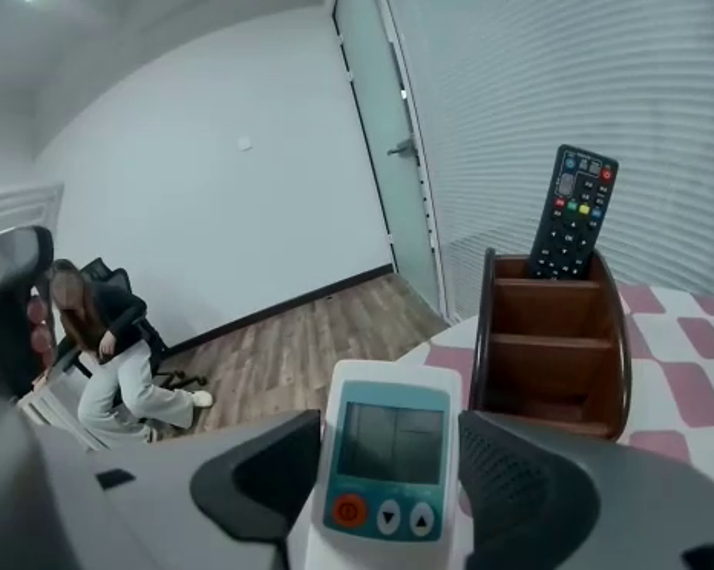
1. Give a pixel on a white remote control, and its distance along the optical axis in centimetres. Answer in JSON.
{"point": [386, 438], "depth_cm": 8}
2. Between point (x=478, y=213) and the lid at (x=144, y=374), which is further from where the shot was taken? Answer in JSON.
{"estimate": null}
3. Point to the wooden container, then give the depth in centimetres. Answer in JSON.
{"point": [549, 347], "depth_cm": 12}
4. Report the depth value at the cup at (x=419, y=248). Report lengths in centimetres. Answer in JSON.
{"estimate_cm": null}
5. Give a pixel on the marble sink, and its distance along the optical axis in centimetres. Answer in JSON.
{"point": null, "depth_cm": null}
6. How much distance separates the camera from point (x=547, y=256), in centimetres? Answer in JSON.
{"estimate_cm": 16}
